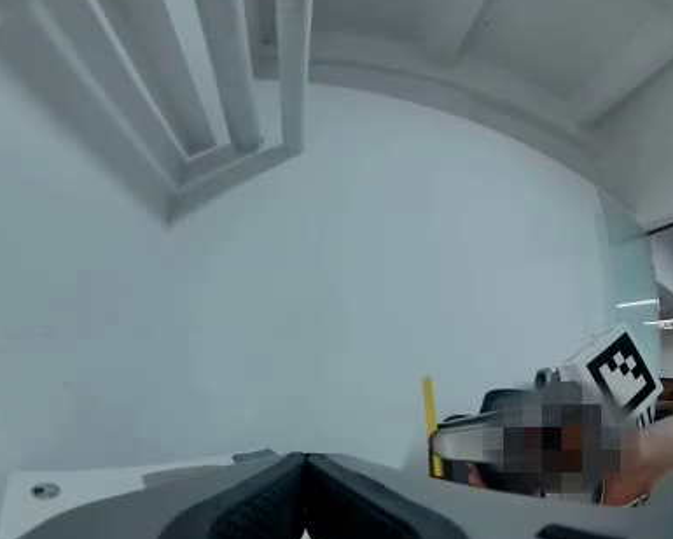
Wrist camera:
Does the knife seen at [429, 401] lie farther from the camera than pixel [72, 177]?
no

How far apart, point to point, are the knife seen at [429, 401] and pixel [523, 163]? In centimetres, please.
Roughly 176.1 cm.

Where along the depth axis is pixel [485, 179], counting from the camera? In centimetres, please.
132.1 cm.

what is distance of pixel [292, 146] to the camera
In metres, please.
Depth: 1.162 m.

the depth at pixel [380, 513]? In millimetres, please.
Somewhere near 52 mm.

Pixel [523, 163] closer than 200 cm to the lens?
yes

